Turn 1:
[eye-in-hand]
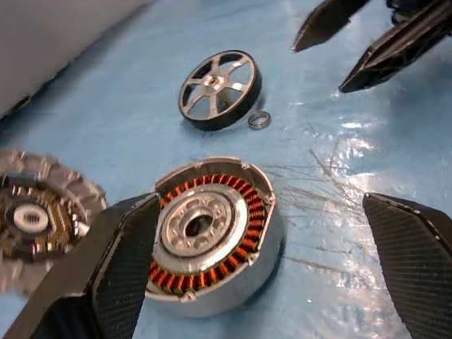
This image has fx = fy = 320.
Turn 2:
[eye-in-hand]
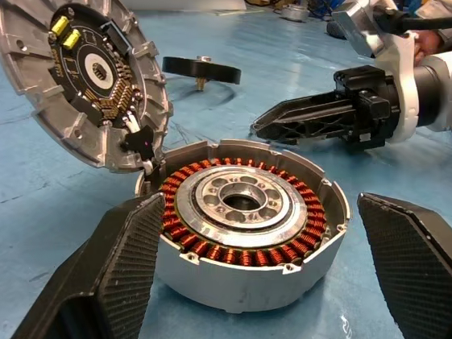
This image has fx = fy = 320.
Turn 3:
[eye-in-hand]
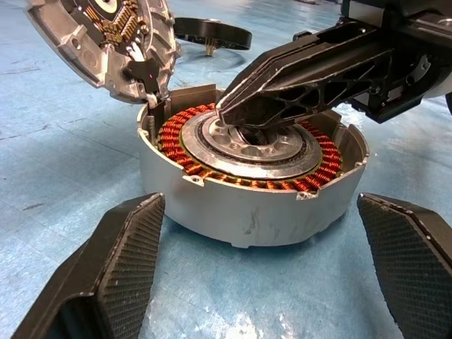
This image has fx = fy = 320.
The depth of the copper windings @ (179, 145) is 0.128m.
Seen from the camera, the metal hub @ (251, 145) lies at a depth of 0.127m.
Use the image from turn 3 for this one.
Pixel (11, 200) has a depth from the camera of 0.123m.
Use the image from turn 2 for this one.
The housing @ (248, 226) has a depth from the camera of 0.130m.
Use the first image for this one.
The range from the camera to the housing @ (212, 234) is 0.168m.
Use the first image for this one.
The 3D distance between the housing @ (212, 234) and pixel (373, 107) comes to 0.154m.
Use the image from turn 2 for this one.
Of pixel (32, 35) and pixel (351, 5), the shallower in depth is pixel (32, 35).
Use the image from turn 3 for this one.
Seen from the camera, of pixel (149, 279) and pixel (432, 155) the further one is pixel (432, 155).
